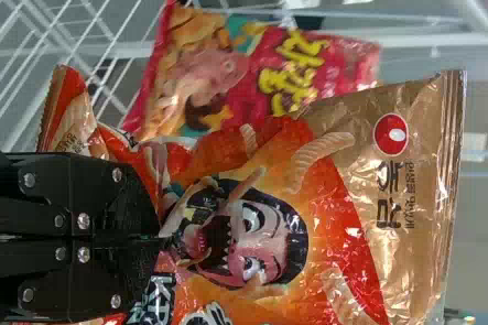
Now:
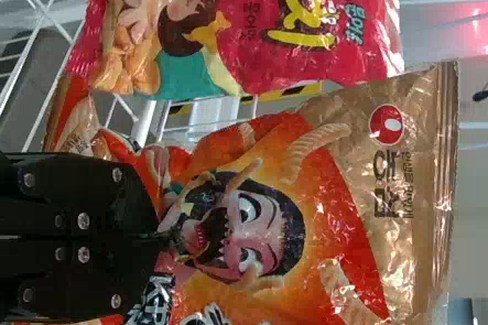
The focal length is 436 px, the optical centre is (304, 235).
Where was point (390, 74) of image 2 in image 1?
hidden
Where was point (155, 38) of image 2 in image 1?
[181, 116]
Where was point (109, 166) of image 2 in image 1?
on the gripper
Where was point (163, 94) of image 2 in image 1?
hidden
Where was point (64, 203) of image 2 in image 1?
on the gripper
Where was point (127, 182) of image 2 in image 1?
on the gripper
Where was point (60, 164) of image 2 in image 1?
on the gripper
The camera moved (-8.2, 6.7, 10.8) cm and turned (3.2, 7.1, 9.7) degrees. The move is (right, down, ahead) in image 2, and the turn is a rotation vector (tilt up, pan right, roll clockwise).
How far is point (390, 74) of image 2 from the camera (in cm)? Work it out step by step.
In image 1: hidden, so can't triangulate
Depth: about 29.5 cm
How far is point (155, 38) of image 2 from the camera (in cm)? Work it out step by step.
In image 1: (181, 116)
Lens distortion: small
Corrected for the turn = (181, 116) rotated by (-3.2, -7.1, -9.7) degrees = (105, 165)
Shift in y = 165 - 38 = 127 px
Pixels from centre = 165 - 235 = -70 px
Depth = (focal length * move down - pixels from centre * move ahead) / shift = (436 * 6.7 - (-70) * 10.8) / 127 = (2921.2 - (-756)) / 127 = 3677.2 / 127 = 29.0 cm
